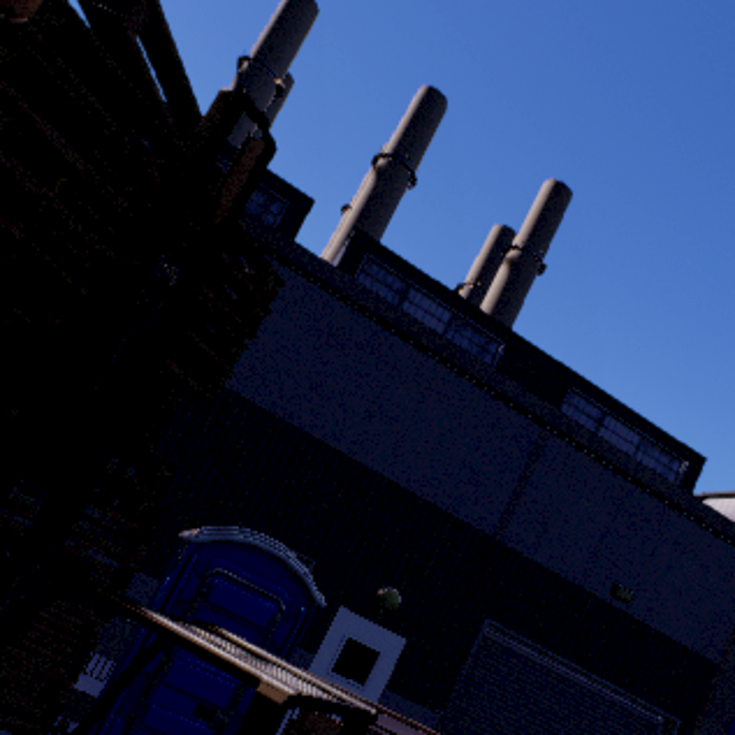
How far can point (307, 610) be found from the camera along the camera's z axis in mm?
7303

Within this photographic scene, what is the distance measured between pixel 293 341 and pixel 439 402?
2.99 m

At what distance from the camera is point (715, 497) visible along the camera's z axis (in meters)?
19.7

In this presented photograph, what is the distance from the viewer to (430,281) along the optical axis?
18.2 m

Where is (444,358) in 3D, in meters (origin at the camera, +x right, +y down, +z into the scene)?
(0.79, -0.03, 7.80)

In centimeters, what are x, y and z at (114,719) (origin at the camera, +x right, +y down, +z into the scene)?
(-240, 334, 654)

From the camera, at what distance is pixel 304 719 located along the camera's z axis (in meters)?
6.64

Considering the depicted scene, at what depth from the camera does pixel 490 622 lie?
44.6ft

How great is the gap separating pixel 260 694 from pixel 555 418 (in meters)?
6.30

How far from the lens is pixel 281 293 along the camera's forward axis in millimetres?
13855

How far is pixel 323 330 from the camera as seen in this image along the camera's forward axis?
13947 mm

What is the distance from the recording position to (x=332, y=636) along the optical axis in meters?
12.8

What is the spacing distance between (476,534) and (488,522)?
13.2 inches

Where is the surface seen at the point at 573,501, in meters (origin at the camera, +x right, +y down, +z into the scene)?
(4.19, 2.80, 14.76)

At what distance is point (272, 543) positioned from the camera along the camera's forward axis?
7.29 metres

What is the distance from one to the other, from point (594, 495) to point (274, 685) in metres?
13.8

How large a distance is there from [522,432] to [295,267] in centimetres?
840
